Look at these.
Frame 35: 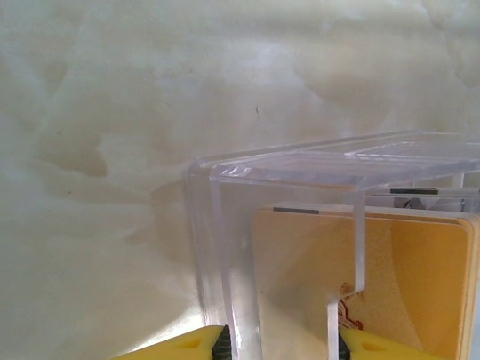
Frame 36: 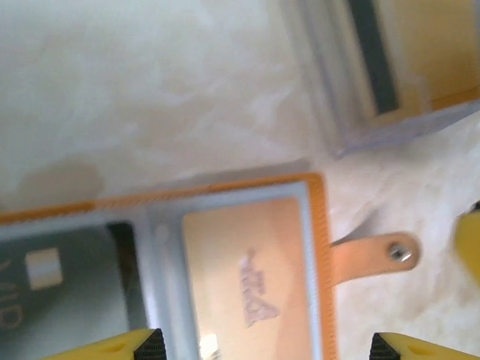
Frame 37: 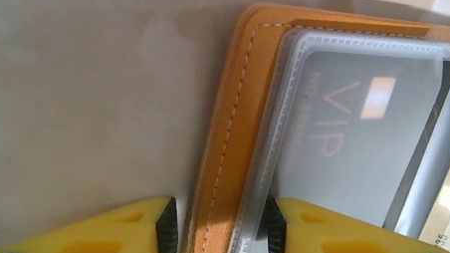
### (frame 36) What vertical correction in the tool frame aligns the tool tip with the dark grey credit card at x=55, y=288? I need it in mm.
5 millimetres up

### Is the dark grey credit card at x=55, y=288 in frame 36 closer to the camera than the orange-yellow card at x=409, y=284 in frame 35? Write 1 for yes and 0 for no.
0

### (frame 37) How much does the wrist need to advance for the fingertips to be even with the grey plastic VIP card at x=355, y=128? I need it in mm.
About 15 millimetres

